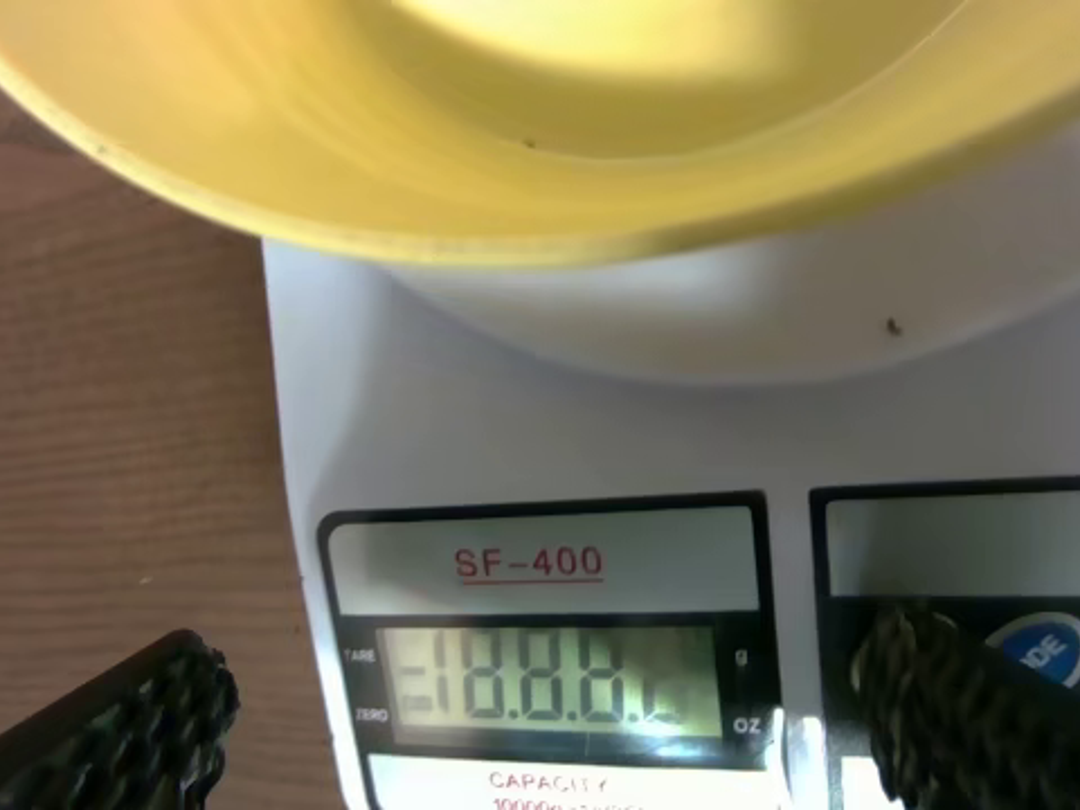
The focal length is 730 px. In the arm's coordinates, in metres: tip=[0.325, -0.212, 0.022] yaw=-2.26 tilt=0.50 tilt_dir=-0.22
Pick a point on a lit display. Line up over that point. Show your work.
Lit display: at (559, 673)
Where the gripper would land: (556, 633)
Offset right in the picture ≈ 0.000 m
Offset up in the picture ≈ -0.006 m
Picture right, in the arm's axes = (cos(yaw), sin(yaw)) = (cos(-2.26), sin(-2.26)) = (-0.636, -0.772)
Picture up, in the arm's axes = (-sin(yaw), cos(yaw)) = (0.772, -0.636)
Move = offset right × picture right + offset up × picture up = 0.000 × (-0.636, -0.772) + (-0.006) × (0.772, -0.636) = (-0.005, 0.004) m
New position = tip + move = (0.325, -0.212) + (-0.005, 0.004) = (0.320, -0.208) m
Distance to move = √((-0.005)² + 0.004²) = 0.006 m
Already lined up (within 0.02 m)? 0.006 < 0.02, so yes
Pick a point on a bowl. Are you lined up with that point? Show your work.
Bowl: at (559, 113)
Where the gripper would land: (556, 633)
Offset right in the picture ≈ 0.004 m
Offset up in the picture ≈ 0.068 m
Picture right, in the arm's axes = (cos(yaw), sin(yaw)) = (cos(-2.26), sin(-2.26)) = (-0.636, -0.772)
Picture up, in the arm's axes = (-sin(yaw), cos(yaw)) = (0.772, -0.636)
Move = offset right × picture right + offset up × picture up = 0.004 × (-0.636, -0.772) + 0.068 × (0.772, -0.636) = (0.050, -0.046) m
New position = tip + move = (0.325, -0.212) + (0.050, -0.046) = (0.375, -0.258) m
Distance to move = √(0.050² + (-0.046)²) = 0.068 m
Lined up (within 0.02 m)? 0.068 ≥ 0.02, so no
